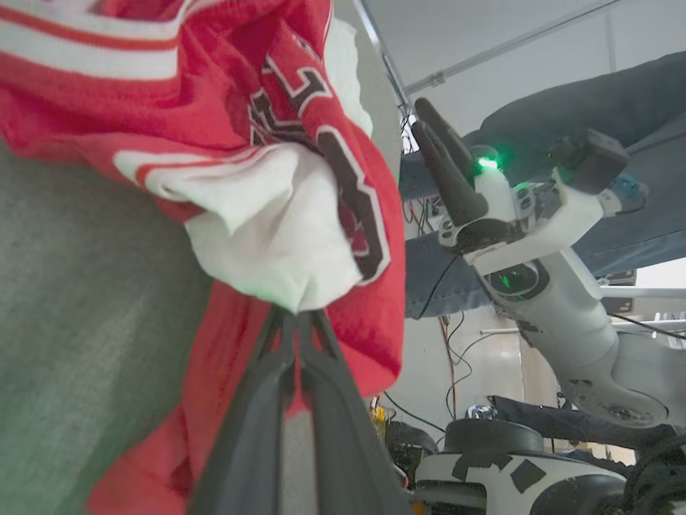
Question: Let me know the depth of point <107, 441>. Report lengths in inches. Answer in a sentence.
Answer: Looking through the camera, point <107, 441> is about 4.4 inches away.

Question: Let me know the depth of point <171, 263>. Report lengths in inches. Answer in a sentence.
Answer: Looking through the camera, point <171, 263> is about 5.5 inches away.

Question: Let me know the depth of point <68, 252>. Report lengths in inches. Answer in a sentence.
Answer: Looking through the camera, point <68, 252> is about 4.2 inches away.

Question: Let me know the depth of point <66, 453>. Report lengths in inches. Answer in a sentence.
Answer: Looking through the camera, point <66, 453> is about 3.9 inches away.

Question: Let me know the depth of point <68, 239>. Report lengths in inches. Answer in a sentence.
Answer: Looking through the camera, point <68, 239> is about 4.2 inches away.

Question: Let me know the depth of point <113, 253>. Report lengths in inches. Answer in a sentence.
Answer: Looking through the camera, point <113, 253> is about 4.7 inches away.

Question: Could you estimate how far point <135, 332> is from the camera? Report lengths in inches. Answer in a sentence.
Answer: The depth of point <135, 332> is 4.9 inches.

Question: Point <68, 239> from point <107, 441>, distance? Report lengths in inches. Answer in a sentence.
Answer: As the crow flies, point <68, 239> to point <107, 441> is 2.8 inches.

